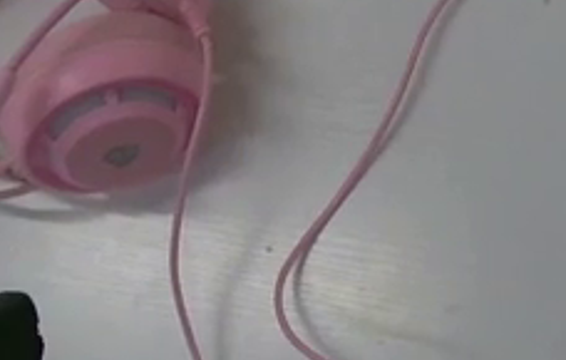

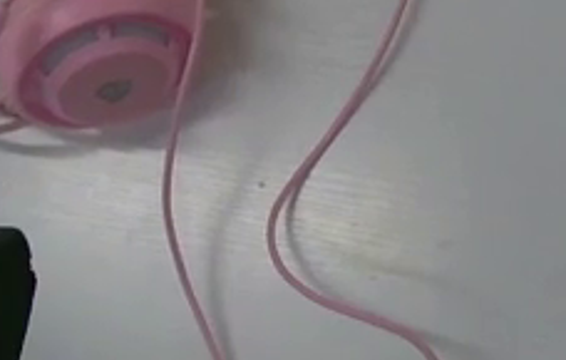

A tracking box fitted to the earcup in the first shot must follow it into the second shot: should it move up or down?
Up

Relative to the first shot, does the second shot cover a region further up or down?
Down

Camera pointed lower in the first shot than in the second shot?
No

